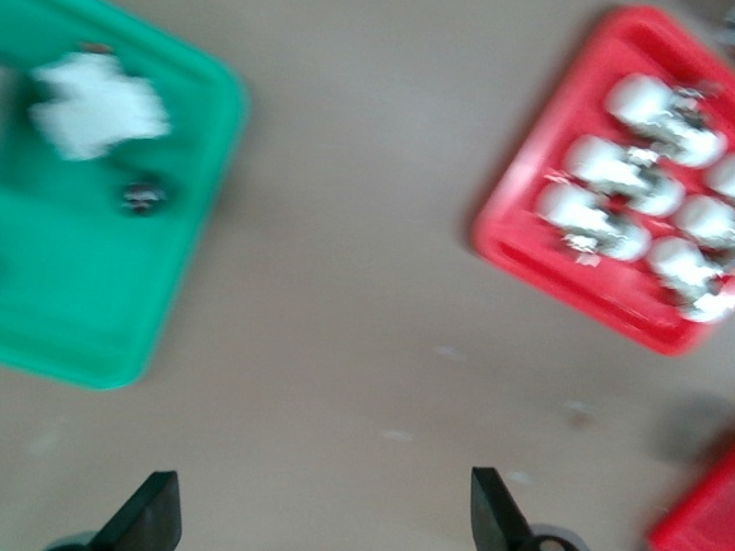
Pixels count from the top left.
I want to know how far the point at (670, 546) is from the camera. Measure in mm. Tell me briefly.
Approximately 782 mm.
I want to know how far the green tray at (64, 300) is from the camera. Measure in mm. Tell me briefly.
Approximately 468 mm.
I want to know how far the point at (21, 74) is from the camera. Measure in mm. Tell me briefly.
Approximately 392 mm.
